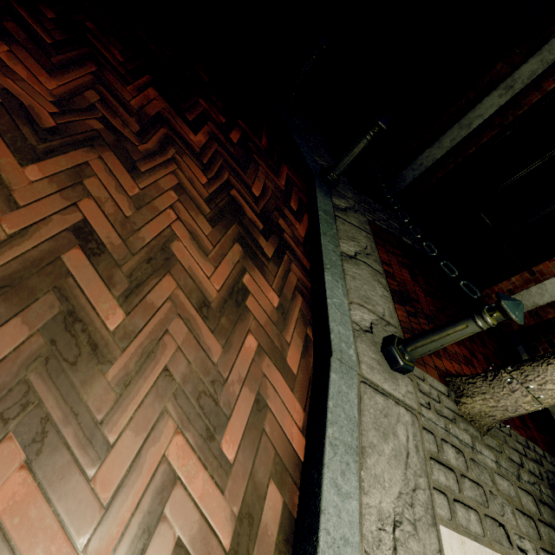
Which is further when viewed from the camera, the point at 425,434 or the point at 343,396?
the point at 425,434

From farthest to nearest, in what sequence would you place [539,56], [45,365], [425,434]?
1. [539,56]
2. [425,434]
3. [45,365]

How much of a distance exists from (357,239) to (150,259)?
2254 millimetres

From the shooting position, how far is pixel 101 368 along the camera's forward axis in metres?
1.16

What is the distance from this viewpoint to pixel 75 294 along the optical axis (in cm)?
126

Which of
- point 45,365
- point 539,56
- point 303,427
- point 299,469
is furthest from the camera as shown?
point 539,56

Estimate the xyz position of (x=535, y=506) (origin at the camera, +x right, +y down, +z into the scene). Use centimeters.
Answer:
(216, 192, 233)

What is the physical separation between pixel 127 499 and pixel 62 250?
1.10m

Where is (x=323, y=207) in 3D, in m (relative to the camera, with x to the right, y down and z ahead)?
(0.50, -0.76, 3.01)

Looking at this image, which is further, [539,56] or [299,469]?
[539,56]

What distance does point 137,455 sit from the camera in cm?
108

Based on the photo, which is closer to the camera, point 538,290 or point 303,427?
point 303,427

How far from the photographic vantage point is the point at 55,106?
1776mm

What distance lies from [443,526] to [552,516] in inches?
69.4

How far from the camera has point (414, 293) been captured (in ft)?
10.9

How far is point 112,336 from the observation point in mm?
1256

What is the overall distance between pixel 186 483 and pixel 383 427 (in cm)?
121

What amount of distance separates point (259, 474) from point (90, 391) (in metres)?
0.84

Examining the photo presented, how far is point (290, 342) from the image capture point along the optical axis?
189 centimetres

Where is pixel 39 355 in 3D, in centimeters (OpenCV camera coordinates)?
(-92, 30, 107)

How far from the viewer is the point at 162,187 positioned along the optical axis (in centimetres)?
196

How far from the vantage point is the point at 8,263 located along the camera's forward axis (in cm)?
117

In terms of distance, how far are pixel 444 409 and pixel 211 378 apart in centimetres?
198
